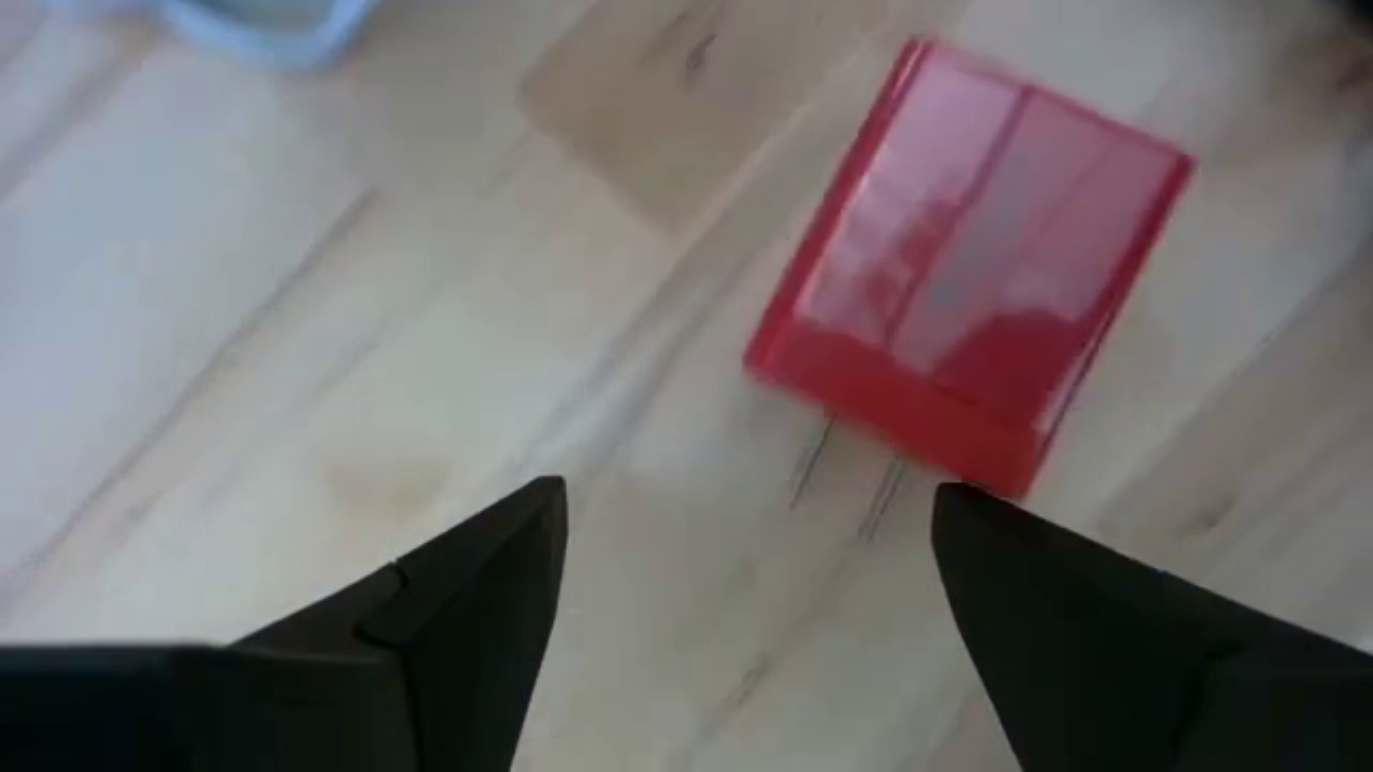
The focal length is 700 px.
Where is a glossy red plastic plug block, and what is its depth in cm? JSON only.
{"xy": [994, 213], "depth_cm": 8.9}
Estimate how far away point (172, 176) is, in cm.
14.4
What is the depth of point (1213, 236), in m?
0.124
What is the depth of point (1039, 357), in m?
0.088
